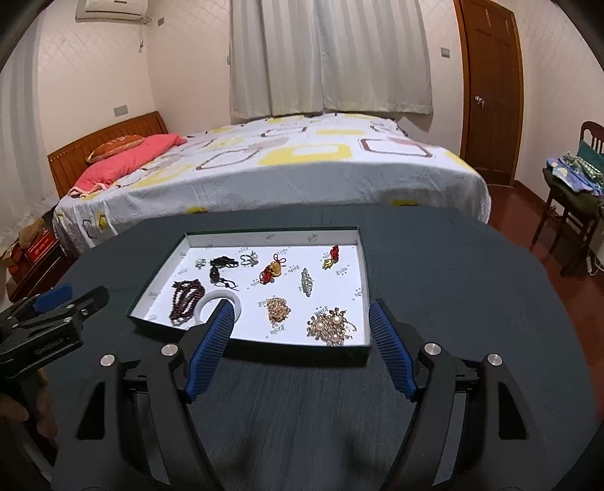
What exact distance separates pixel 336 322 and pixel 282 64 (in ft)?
6.216

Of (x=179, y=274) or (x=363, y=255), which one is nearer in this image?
(x=363, y=255)

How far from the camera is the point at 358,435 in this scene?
15.7 centimetres

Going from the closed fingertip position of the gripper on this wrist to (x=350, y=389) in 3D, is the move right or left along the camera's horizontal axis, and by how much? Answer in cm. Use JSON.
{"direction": "right", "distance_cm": 4.8}

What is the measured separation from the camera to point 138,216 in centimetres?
68.4

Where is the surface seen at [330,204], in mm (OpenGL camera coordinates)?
(71, 97, -573)

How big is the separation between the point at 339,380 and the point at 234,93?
82.29 inches

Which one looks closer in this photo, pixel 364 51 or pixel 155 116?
pixel 364 51

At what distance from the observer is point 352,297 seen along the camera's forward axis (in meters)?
0.296

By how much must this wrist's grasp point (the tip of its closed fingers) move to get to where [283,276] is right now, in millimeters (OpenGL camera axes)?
(-28, -12, -215)

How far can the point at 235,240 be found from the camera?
412 millimetres

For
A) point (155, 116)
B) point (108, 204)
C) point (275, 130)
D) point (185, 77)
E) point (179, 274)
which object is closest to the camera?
point (179, 274)

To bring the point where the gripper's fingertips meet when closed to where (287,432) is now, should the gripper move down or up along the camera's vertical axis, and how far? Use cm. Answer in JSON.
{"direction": "down", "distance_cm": 14.3}

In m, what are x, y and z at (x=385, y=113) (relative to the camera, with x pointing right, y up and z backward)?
(0.674, 1.058, -1.590)

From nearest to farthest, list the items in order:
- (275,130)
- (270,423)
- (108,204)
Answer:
1. (270,423)
2. (108,204)
3. (275,130)

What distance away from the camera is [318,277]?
33.4cm

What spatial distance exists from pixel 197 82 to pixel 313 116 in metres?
1.155

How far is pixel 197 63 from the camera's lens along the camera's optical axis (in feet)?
4.861

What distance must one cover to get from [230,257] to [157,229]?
33.1 centimetres

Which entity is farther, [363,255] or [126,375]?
[363,255]

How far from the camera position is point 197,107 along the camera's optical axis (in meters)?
1.753

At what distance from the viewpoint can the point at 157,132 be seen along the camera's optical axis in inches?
70.41

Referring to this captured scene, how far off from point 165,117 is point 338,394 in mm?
2579

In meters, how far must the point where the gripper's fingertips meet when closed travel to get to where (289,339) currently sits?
0.149

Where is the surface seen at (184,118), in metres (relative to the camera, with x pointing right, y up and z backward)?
(-1.151, 1.217, -1.821)

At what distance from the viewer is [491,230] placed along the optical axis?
0.383 m

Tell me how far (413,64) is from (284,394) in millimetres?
2093
